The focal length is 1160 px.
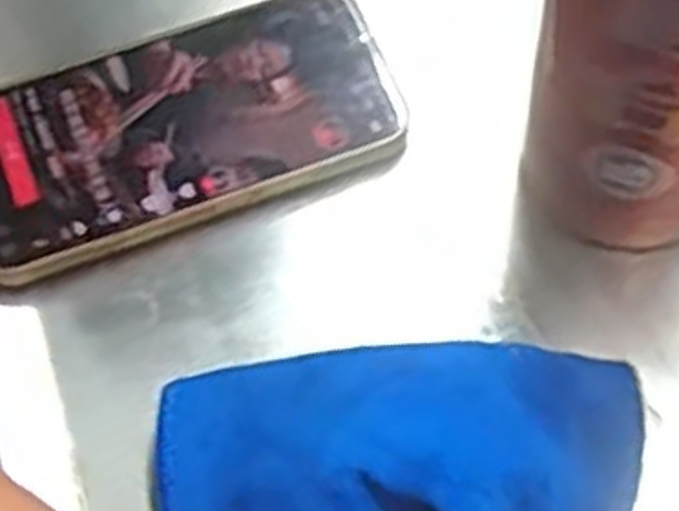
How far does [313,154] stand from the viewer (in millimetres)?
407

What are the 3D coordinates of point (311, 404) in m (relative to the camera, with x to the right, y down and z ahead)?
(-0.008, 0.044, 0.341)

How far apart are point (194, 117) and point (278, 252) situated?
56mm

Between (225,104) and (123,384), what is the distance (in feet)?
0.348

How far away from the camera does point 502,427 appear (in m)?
0.312

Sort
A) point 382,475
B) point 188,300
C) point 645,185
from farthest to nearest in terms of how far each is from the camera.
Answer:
point 188,300
point 645,185
point 382,475

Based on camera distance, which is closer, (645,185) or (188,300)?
(645,185)

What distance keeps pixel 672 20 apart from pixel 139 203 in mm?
189

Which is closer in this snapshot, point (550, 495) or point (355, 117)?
point (550, 495)

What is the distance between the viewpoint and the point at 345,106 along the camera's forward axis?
0.416 meters

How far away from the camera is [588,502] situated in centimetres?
31.5

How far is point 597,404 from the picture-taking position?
33.5 cm

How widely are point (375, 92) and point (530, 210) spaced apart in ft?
0.230

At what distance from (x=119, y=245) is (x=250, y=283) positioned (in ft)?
0.151

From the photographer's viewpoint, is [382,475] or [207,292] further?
[207,292]

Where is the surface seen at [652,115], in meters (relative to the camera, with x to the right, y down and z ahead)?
(0.088, -0.039, 0.324)

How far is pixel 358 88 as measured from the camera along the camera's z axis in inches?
16.47

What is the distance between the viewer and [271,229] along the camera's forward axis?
41.1cm

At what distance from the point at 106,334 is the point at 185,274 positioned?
0.034m

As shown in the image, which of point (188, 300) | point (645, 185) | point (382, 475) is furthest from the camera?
point (188, 300)

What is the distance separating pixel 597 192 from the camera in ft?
1.193

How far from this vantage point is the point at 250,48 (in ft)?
1.392

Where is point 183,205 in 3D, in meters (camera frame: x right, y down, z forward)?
(-0.053, -0.017, 0.400)
